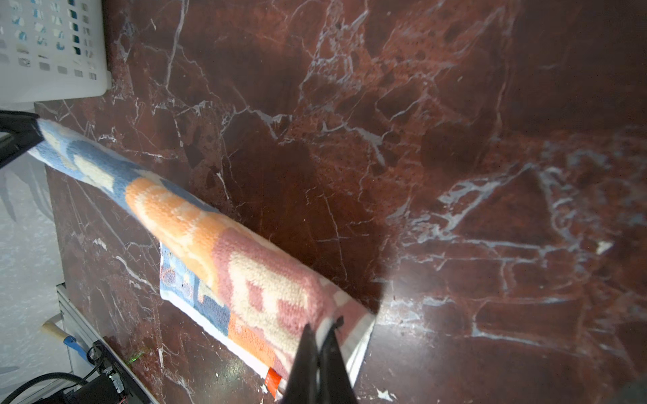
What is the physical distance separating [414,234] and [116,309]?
1.759 ft

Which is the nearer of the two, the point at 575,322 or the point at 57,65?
the point at 575,322

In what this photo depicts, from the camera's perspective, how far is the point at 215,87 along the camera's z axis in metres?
0.206

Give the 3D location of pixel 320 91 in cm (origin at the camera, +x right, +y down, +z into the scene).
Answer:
(0.4, -7.4, 16.1)

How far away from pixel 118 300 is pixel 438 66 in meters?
0.562

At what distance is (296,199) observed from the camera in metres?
0.187

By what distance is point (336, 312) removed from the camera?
3.44 inches

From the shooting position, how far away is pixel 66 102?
1.177ft

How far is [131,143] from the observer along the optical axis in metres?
0.290

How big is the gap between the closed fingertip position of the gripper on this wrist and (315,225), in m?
0.095

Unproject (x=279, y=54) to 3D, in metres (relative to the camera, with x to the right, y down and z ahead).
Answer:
(-0.027, -0.104, 0.171)

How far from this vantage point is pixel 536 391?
133 millimetres

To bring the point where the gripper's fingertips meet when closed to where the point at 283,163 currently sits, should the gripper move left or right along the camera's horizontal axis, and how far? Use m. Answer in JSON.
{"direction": "left", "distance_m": 0.025}

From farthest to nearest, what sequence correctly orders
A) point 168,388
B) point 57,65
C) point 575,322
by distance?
point 168,388
point 57,65
point 575,322

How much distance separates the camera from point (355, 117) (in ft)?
0.500

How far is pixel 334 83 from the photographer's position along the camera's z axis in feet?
0.509

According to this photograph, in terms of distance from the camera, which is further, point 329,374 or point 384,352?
point 384,352

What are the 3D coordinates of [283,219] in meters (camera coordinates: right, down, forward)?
(-0.028, 0.013, 0.197)

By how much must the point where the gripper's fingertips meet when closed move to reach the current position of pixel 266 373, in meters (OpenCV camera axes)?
(-0.049, 0.113, 0.138)

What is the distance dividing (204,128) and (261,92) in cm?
7.8

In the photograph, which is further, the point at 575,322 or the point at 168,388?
the point at 168,388

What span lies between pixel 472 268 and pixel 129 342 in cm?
56.0

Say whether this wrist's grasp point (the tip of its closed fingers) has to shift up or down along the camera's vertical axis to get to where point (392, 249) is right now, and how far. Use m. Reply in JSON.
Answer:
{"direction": "up", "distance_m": 0.021}

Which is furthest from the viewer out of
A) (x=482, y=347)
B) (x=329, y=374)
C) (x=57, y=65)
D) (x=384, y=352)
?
(x=57, y=65)

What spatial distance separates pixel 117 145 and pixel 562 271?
452 millimetres

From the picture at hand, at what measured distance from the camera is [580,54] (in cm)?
10.2
